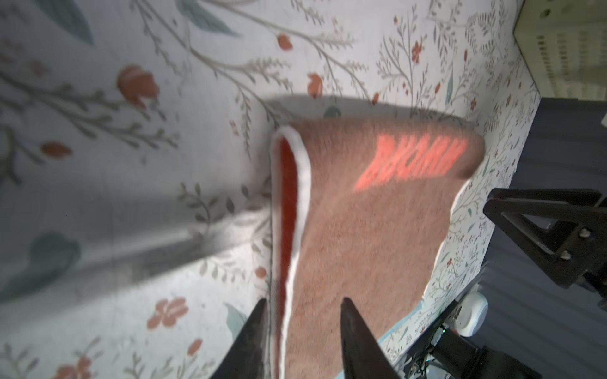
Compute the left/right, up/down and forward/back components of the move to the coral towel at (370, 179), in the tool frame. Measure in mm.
Right 48 mm, up 27 mm, forward 73 mm
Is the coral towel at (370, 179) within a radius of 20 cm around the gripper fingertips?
Yes
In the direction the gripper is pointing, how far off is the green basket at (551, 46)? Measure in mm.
225 mm
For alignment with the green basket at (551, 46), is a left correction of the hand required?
No
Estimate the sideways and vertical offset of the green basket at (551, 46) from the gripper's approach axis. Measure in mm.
Right 290 mm, up 116 mm
